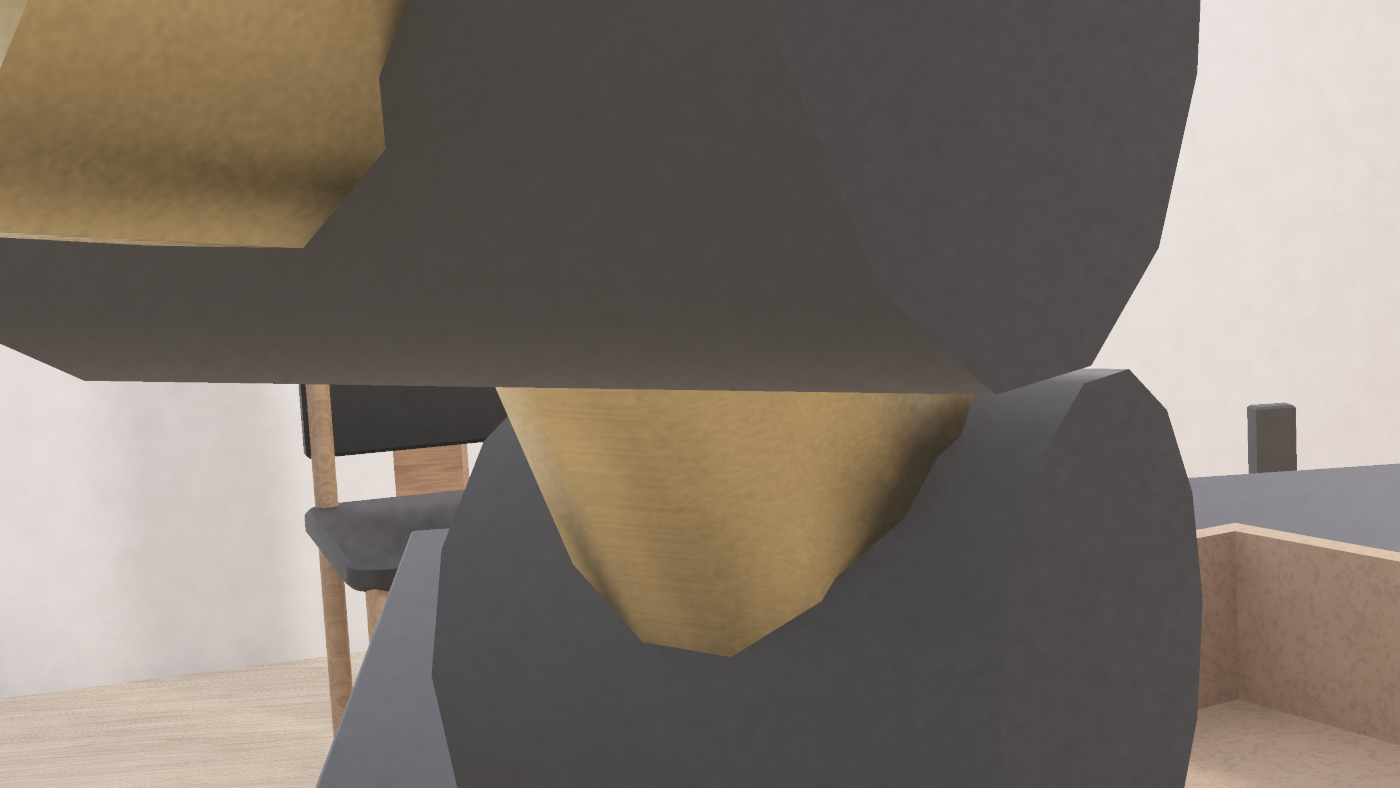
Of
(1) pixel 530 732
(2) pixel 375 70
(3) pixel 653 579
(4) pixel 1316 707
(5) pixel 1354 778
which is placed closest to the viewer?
(2) pixel 375 70

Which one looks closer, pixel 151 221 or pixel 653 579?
pixel 151 221

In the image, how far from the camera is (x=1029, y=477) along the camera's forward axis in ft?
1.00

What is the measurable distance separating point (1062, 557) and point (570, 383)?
0.15 meters

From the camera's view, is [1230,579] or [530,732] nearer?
[530,732]

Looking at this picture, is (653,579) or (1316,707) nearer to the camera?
(653,579)

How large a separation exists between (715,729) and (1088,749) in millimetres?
64

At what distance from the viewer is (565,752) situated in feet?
1.12

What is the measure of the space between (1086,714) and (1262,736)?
46.5 centimetres

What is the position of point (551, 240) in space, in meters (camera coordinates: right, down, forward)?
(-0.012, -0.012, 0.152)

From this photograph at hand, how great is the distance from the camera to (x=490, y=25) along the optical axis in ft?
0.46

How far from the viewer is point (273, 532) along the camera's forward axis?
3.43m

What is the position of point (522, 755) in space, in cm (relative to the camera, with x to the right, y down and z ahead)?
(-3.2, 6.5, 34.7)

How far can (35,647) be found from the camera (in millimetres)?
3315

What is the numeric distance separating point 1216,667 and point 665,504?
1.811ft

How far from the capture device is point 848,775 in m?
0.31

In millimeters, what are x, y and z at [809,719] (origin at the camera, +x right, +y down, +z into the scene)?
(18, 53, 311)

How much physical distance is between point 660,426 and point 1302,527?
95.4 centimetres

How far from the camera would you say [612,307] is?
15.7 cm

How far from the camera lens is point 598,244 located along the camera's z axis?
0.494 ft

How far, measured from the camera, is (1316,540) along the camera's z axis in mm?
772

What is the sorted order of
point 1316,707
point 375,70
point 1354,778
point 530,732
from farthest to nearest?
point 1316,707, point 1354,778, point 530,732, point 375,70

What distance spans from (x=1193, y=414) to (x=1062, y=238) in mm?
3963
